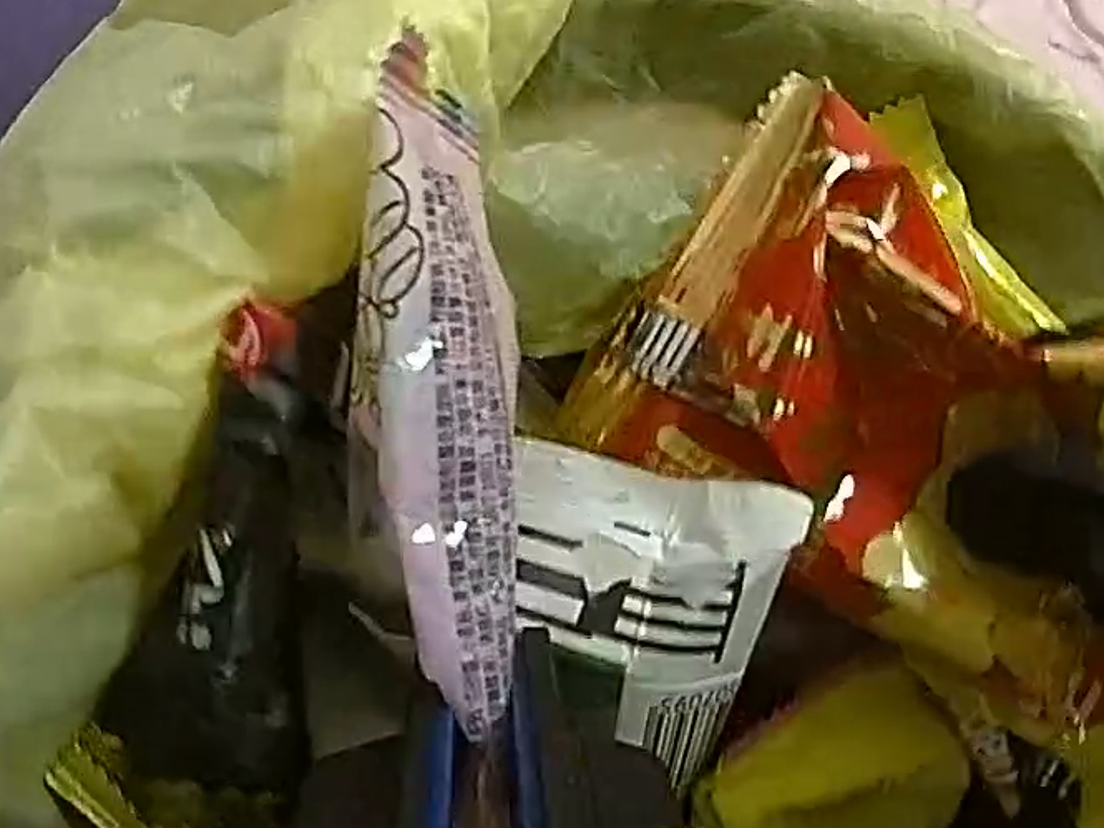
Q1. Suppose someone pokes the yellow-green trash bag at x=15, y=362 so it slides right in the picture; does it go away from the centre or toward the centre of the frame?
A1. Toward the centre.

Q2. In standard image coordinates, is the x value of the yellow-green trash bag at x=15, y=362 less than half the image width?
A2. Yes.

